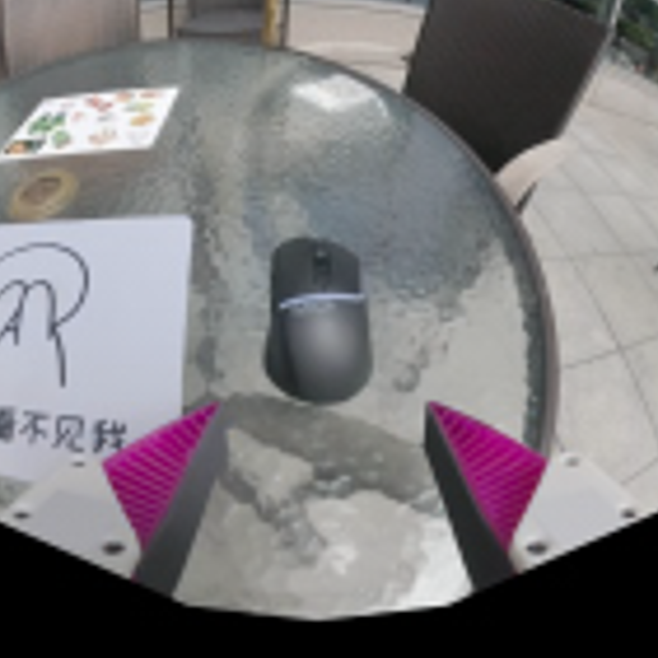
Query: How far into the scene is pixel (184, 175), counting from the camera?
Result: 33 cm
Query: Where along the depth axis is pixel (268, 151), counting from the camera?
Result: 37 cm
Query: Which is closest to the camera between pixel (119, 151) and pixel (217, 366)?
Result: Pixel (217, 366)
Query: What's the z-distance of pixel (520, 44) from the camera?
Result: 75 cm
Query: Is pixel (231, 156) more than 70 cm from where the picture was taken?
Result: No
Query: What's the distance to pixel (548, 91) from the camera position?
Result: 76 cm
